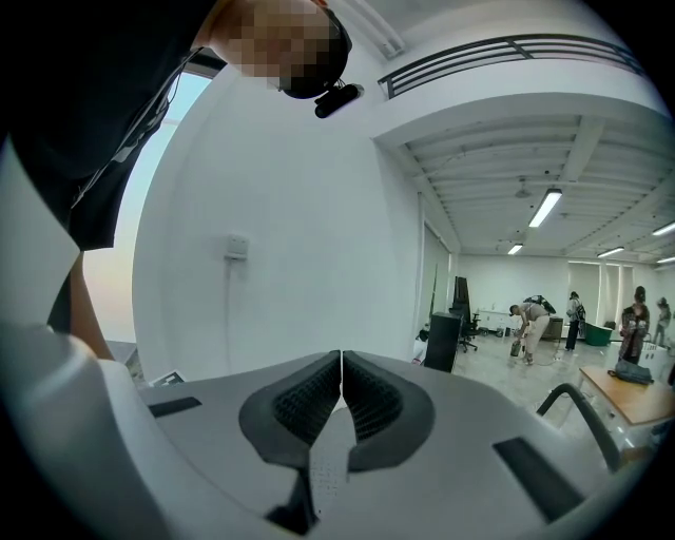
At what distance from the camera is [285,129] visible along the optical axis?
61.9cm

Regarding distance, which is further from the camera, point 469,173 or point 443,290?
point 443,290

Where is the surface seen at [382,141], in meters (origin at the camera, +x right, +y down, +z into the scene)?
(0.344, -1.144, 1.136)

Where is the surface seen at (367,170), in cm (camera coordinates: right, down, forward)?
(18.9, -78.5, 108.7)

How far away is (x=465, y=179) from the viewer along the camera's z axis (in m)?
1.637

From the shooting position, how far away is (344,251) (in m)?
0.958

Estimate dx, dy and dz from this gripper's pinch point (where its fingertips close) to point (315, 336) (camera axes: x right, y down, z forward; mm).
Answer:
(-142, 301, 726)

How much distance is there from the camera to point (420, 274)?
1.898 m

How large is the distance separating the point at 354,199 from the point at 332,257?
438mm

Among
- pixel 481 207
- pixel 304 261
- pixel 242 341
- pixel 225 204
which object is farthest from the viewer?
pixel 481 207

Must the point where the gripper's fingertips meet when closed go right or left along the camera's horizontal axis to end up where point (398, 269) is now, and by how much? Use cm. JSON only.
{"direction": "right", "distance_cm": 54.2}

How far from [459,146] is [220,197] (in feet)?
6.849

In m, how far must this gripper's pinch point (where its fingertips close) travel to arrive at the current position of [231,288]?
0.606

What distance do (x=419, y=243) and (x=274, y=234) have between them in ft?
5.876

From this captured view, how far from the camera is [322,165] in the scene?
0.799 metres

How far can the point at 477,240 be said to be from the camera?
3.726 m

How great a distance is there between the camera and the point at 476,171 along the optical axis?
141.7 centimetres

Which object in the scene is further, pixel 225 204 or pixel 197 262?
pixel 225 204

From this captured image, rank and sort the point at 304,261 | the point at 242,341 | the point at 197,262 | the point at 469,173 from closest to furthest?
the point at 197,262 → the point at 242,341 → the point at 304,261 → the point at 469,173

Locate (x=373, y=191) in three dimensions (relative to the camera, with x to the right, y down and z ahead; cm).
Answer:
(24.3, -63.8, 115.4)

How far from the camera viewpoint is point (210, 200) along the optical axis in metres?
0.461

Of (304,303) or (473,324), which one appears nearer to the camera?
(304,303)

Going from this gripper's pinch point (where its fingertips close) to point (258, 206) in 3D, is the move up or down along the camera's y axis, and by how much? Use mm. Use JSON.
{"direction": "up", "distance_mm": 333}

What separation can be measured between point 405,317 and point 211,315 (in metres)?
1.750

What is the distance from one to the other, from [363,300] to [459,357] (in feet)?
10.478

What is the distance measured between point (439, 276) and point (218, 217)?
166.42 inches

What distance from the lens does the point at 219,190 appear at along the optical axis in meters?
0.478
